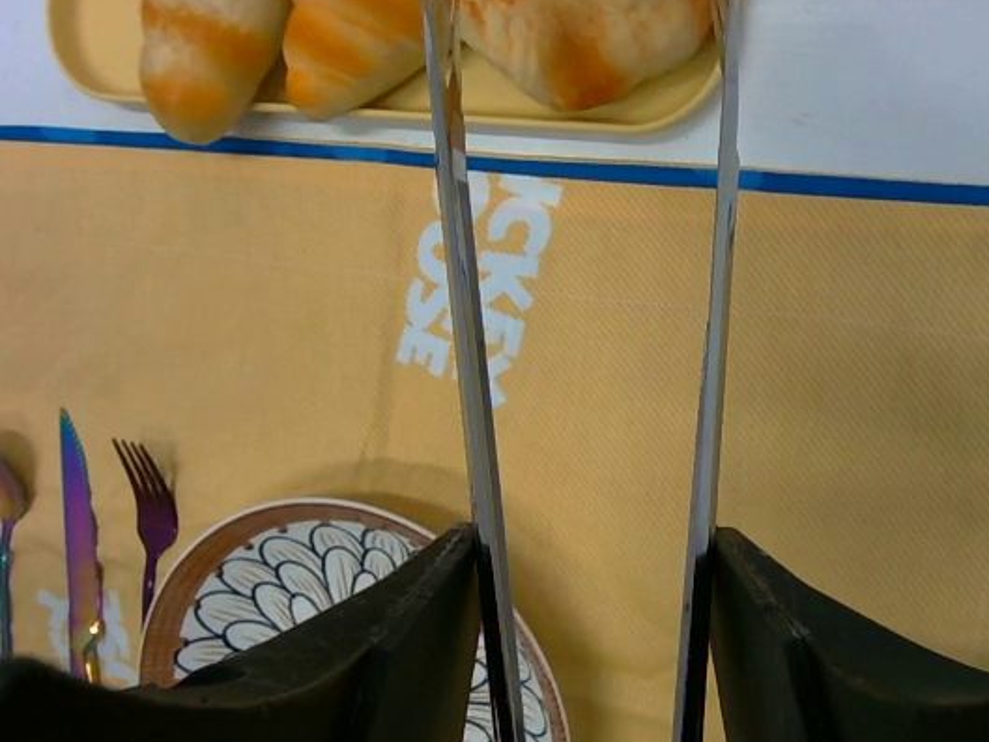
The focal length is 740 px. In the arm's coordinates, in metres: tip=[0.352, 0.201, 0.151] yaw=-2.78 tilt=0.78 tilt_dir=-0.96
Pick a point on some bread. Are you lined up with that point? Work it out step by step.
Bread: pixel (210, 42)
Where the gripper would land, going straight down: (688, 451)
Offset right in the picture: about -0.177 m
Offset up in the picture: about 0.159 m
Picture right, in the arm's axes = (cos(yaw), sin(yaw)) = (cos(-2.78), sin(-2.78)) = (-0.935, -0.354)
Picture up, in the arm's axes = (-sin(yaw), cos(yaw)) = (0.354, -0.935)
Move = offset right * picture right + offset up * picture up = -0.177 * (-0.935, -0.354) + 0.159 * (0.354, -0.935) = (0.222, -0.086) m
New position = tip + move = (0.352, 0.201) + (0.222, -0.086) = (0.574, 0.115) m
Length of the move = sqrt(0.222^2 + (-0.086)^2) = 0.238 m
Lined up (within 0.02 m)? 0.238 >= 0.02, so no
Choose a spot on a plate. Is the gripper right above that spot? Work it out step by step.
Plate: pixel (281, 561)
Where the gripper would land, going straight down: (688, 451)
Offset right in the picture: about -0.180 m
Offset up in the picture: about -0.052 m
Picture right, in the arm's axes = (cos(yaw), sin(yaw)) = (cos(-2.78), sin(-2.78)) = (-0.935, -0.354)
Picture up, in the arm's axes = (-sin(yaw), cos(yaw)) = (0.354, -0.935)
Move = offset right * picture right + offset up * picture up = -0.180 * (-0.935, -0.354) + (-0.052) * (0.354, -0.935) = (0.150, 0.112) m
New position = tip + move = (0.352, 0.201) + (0.150, 0.112) = (0.502, 0.313) m
Length of the move = sqrt(0.150^2 + 0.112^2) = 0.187 m
Lined up (within 0.02 m)? 0.187 >= 0.02, so no
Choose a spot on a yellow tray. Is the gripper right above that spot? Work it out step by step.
Yellow tray: pixel (94, 23)
Where the gripper would land, going straight down: (688, 451)
Offset right in the picture: about -0.270 m
Offset up in the picture: about 0.192 m
Picture right, in the arm's axes = (cos(yaw), sin(yaw)) = (cos(-2.78), sin(-2.78)) = (-0.935, -0.354)
Picture up, in the arm's axes = (-sin(yaw), cos(yaw)) = (0.354, -0.935)
Move = offset right * picture right + offset up * picture up = -0.270 * (-0.935, -0.354) + 0.192 * (0.354, -0.935) = (0.320, -0.084) m
New position = tip + move = (0.352, 0.201) + (0.320, -0.084) = (0.672, 0.117) m
Length of the move = sqrt(0.320^2 + (-0.084)^2) = 0.331 m
Lined up (within 0.02 m)? 0.331 >= 0.02, so no
